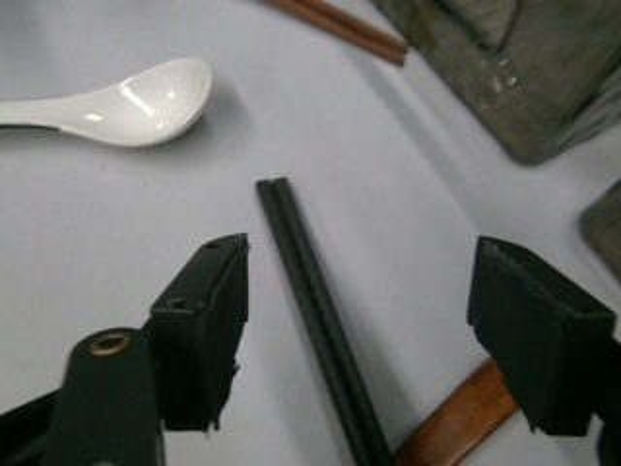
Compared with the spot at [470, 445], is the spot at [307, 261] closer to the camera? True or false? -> False.
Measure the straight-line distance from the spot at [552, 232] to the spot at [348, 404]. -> About 99 mm.
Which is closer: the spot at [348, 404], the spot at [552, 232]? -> The spot at [348, 404].
